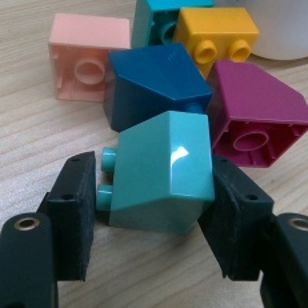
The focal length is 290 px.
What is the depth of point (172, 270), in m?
0.101
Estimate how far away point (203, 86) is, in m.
0.104
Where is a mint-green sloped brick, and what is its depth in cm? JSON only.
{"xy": [164, 171], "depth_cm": 7.6}
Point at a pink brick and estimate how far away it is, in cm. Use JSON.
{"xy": [88, 56], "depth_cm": 11.4}
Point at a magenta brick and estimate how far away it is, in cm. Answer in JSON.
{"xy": [258, 111], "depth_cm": 10.0}
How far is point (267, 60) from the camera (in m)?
0.164
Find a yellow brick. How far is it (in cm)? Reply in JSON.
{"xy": [215, 31], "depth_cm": 12.2}
